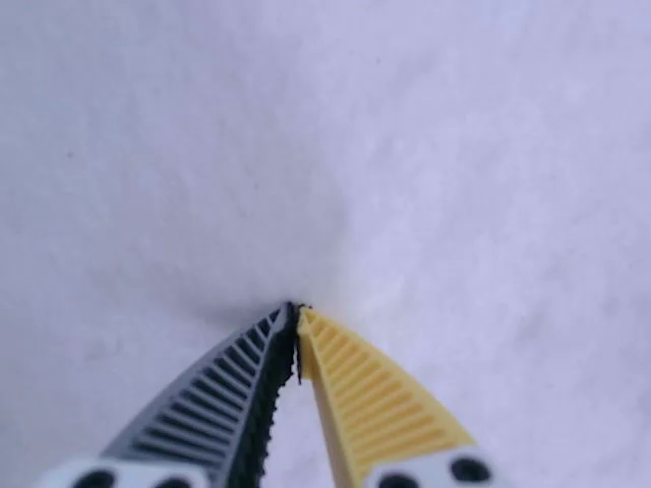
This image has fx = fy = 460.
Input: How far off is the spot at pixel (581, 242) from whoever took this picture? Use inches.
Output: 4.8
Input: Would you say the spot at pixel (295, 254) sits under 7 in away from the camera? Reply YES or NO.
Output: YES
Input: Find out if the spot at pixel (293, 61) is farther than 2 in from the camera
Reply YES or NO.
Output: YES
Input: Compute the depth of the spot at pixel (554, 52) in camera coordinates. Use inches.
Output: 4.4
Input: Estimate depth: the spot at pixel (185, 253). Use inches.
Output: 4.7
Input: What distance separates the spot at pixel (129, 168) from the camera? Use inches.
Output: 4.5
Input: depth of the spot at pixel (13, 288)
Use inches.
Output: 4.7
